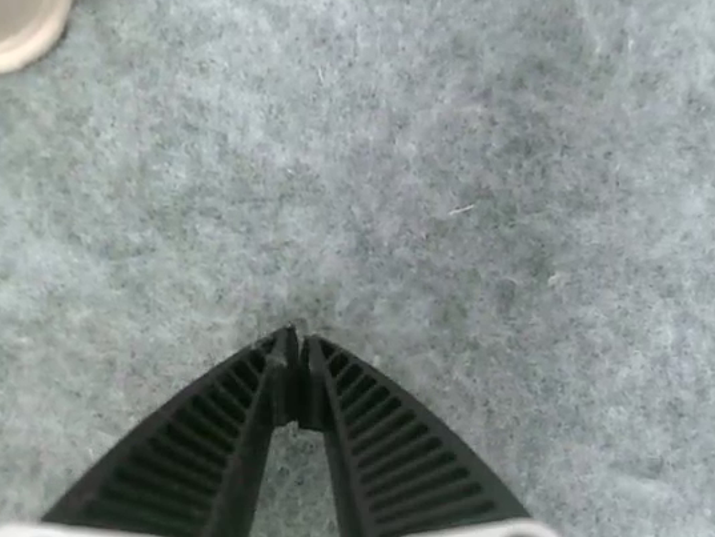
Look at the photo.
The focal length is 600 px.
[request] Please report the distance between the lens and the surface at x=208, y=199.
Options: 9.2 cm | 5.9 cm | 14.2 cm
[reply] 14.2 cm
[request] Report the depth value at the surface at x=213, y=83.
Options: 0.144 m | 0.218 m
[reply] 0.144 m
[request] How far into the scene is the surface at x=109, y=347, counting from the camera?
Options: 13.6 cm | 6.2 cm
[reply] 13.6 cm
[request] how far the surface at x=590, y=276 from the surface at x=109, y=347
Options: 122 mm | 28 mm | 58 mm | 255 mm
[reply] 122 mm
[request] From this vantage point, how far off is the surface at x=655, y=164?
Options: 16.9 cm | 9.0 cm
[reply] 16.9 cm
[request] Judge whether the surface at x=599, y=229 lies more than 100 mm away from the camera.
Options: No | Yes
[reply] Yes
